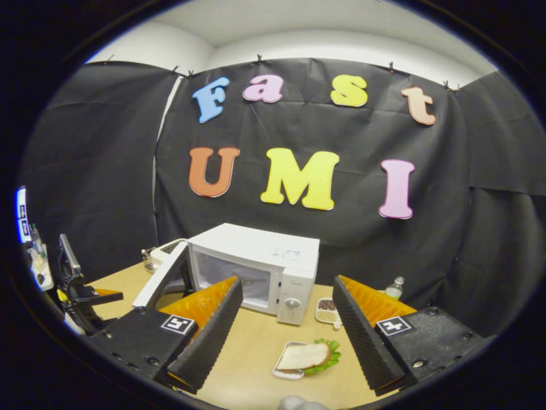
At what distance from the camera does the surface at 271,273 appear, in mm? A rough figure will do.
458 millimeters

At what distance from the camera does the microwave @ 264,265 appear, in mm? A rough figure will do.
460 millimeters

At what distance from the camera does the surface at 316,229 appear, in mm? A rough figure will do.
833 millimeters

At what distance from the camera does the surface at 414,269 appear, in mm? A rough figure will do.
669 millimeters

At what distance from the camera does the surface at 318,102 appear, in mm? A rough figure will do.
787 millimeters

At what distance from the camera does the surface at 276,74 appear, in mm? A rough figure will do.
803 millimeters

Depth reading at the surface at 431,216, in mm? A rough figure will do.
631 millimeters

